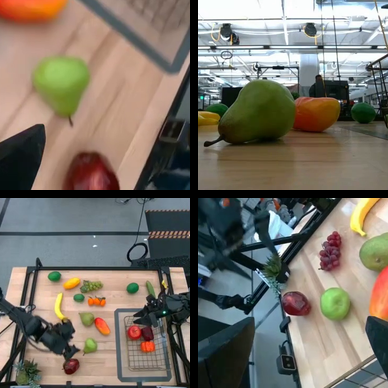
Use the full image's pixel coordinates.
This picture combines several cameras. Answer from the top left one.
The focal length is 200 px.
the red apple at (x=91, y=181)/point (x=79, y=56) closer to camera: The red apple at (x=91, y=181).
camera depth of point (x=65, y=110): 10.9 inches.
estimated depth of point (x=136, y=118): 14.1 inches.
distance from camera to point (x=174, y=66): 16.1 inches.
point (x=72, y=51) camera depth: 12.8 inches.
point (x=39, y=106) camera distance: 11.6 inches.
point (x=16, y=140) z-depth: 3.2 inches.
